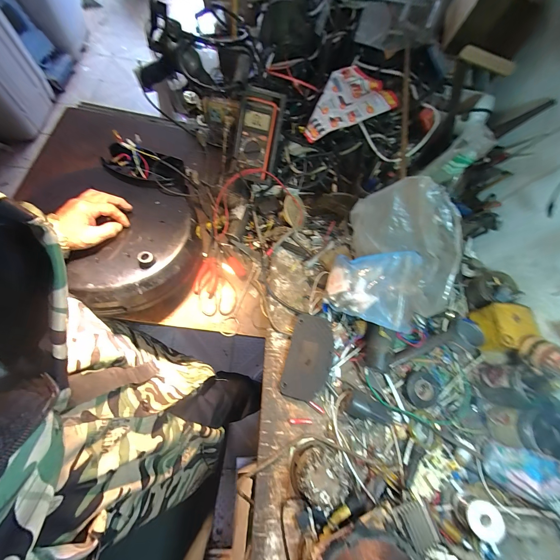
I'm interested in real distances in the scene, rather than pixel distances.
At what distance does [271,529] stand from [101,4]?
247.7cm

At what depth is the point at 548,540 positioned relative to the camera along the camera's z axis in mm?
422

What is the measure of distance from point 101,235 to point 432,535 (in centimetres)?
76.6

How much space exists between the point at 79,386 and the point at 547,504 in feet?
2.413

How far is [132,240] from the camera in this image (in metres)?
0.523

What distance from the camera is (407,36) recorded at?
24.37 inches

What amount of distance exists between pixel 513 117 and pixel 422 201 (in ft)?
1.446

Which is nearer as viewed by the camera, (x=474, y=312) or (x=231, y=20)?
(x=231, y=20)

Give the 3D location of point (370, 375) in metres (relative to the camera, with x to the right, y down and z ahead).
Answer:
(0.191, 0.202, 0.555)

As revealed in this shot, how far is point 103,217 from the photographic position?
0.489 metres

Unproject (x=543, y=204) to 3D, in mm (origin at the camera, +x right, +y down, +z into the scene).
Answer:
(535, -154, 532)

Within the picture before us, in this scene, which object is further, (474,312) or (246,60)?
(474,312)

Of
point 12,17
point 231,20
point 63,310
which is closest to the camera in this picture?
point 63,310

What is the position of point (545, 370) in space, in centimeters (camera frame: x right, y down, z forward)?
(49.9, 17.0, 49.3)

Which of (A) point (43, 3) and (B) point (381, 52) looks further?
(A) point (43, 3)

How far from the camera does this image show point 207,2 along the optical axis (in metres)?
0.812

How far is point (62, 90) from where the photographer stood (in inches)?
67.43

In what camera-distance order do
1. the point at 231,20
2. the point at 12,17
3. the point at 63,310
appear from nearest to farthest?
the point at 63,310
the point at 231,20
the point at 12,17

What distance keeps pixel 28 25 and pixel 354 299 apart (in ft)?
8.310

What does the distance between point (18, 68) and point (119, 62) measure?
1.948 feet

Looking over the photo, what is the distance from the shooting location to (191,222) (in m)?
0.565

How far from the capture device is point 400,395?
0.555 metres

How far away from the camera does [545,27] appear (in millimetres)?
543
